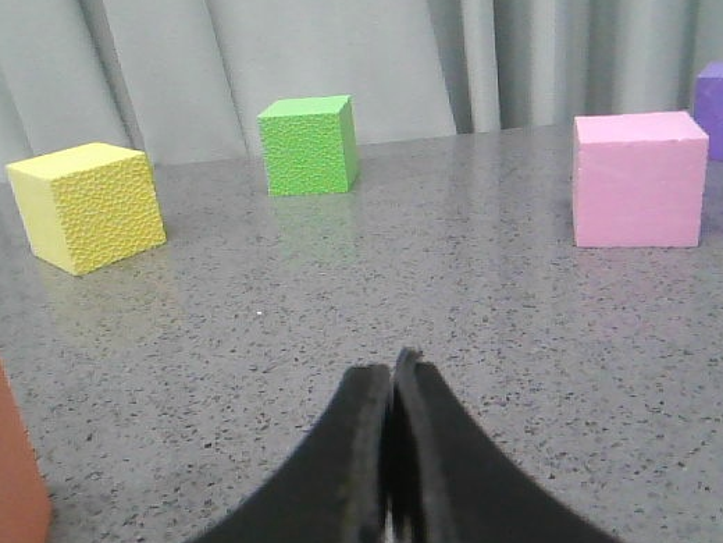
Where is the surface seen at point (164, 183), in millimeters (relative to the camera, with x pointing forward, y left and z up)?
(577, 164, 74)

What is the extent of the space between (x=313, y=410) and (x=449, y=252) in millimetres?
153

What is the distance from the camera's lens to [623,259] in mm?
354

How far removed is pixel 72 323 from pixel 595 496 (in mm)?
265

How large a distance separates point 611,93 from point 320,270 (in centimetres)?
41.9

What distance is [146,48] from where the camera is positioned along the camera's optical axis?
1.911ft

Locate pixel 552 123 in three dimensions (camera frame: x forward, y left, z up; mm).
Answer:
(645, -184, 142)

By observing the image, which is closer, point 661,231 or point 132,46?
point 661,231

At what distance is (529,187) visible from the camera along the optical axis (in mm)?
473

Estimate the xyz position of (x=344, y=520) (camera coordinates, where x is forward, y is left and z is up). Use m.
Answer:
(0.071, 0.002, -0.025)

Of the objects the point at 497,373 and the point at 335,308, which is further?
the point at 335,308

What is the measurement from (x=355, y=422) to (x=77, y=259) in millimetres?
354

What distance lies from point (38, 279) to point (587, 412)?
0.323m

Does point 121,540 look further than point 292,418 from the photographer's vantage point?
No

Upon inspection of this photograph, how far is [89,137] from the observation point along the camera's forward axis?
24.35 inches

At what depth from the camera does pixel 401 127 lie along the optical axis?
0.628 metres

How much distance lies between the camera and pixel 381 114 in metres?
0.624

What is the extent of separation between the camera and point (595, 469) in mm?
218

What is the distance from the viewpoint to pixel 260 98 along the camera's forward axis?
622 millimetres

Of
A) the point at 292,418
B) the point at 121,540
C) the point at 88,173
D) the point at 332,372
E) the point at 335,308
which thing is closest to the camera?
the point at 121,540

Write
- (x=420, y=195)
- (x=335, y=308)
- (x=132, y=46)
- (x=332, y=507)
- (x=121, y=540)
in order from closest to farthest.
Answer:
(x=332, y=507), (x=121, y=540), (x=335, y=308), (x=420, y=195), (x=132, y=46)

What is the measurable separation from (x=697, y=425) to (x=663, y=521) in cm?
4.9

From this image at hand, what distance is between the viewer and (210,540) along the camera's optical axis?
0.218 ft
